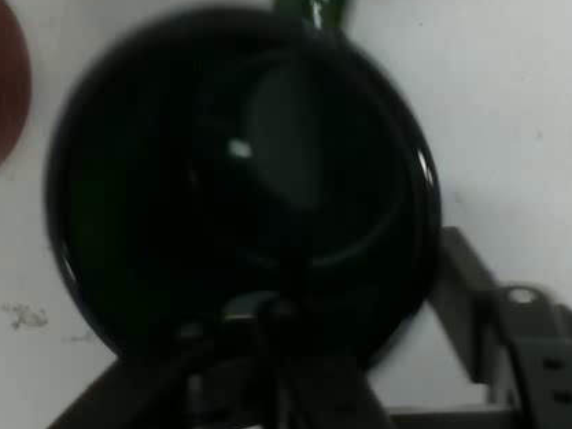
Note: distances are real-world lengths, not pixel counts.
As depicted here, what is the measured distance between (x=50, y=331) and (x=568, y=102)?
0.604 feet

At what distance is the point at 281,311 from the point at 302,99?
10.0cm

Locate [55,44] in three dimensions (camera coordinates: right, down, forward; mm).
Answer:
(-73, -54, 256)

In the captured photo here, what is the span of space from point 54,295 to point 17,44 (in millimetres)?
87

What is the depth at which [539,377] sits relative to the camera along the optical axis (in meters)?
0.12

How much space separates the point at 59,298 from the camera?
0.28 metres

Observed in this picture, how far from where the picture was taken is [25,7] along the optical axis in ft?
0.83

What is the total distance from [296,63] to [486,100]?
0.06 metres

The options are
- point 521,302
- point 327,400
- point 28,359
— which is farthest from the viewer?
point 28,359

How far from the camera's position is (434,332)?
26.4 cm

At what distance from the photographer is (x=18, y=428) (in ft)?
0.99

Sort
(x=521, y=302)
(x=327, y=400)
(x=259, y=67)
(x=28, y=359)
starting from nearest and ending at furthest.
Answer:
1. (x=327, y=400)
2. (x=521, y=302)
3. (x=259, y=67)
4. (x=28, y=359)

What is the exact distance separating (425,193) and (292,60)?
0.244 feet

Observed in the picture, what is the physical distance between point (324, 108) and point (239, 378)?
0.378ft

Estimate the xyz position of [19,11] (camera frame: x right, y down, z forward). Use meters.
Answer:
(-0.083, -0.064, 0.255)

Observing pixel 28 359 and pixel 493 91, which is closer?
pixel 493 91

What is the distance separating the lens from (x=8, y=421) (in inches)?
11.90

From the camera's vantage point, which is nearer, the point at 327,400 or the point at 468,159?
the point at 327,400

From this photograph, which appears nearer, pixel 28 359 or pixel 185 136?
pixel 185 136

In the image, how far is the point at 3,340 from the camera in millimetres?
293

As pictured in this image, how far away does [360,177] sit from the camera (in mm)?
244

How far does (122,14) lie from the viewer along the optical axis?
0.25m

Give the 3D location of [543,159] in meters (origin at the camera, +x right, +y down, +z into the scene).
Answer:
(0.073, -0.016, 0.243)
